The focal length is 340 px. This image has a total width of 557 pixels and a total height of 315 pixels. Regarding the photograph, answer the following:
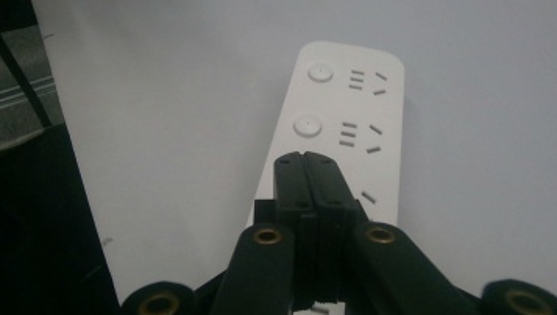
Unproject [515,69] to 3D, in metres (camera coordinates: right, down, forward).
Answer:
(0.183, -0.068, 0.268)

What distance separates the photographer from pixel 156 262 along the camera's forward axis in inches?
6.83

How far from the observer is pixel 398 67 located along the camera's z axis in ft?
0.704

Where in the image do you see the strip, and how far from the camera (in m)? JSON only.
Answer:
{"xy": [340, 119], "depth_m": 0.190}

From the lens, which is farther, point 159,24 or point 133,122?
point 159,24

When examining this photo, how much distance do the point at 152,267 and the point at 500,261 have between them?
0.183m

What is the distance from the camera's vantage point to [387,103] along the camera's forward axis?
0.198 meters

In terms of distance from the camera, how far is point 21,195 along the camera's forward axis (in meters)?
0.245

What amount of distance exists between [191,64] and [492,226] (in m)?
0.226

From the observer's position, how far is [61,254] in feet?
0.718

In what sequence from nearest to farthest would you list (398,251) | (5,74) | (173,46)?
1. (398,251)
2. (173,46)
3. (5,74)

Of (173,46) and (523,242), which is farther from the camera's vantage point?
(173,46)

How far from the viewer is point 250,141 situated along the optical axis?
8.63 inches

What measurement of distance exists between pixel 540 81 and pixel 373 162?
18.2 cm

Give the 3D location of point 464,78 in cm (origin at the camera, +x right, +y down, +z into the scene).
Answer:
(13.9, -5.9, 25.9)

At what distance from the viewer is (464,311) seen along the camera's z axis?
4.9 centimetres

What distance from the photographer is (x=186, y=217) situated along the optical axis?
0.188m

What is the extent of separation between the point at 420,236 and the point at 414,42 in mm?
169
